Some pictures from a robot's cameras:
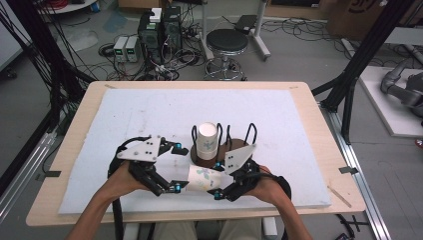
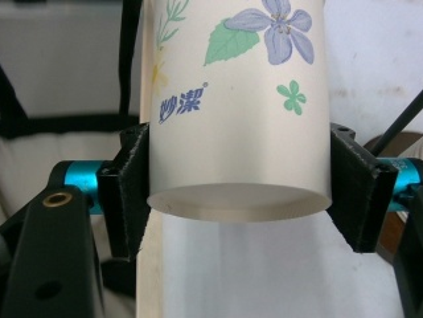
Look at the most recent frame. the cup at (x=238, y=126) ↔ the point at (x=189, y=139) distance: 1.2 cm
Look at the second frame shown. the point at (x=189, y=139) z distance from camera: 6.9 cm
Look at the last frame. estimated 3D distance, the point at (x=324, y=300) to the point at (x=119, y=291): 23.4 cm
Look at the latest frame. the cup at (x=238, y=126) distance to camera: 6.5 cm
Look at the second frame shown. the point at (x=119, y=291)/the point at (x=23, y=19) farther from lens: The point at (x=23, y=19)
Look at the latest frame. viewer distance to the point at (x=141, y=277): 17.5 cm
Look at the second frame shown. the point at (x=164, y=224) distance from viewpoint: 19.1 cm
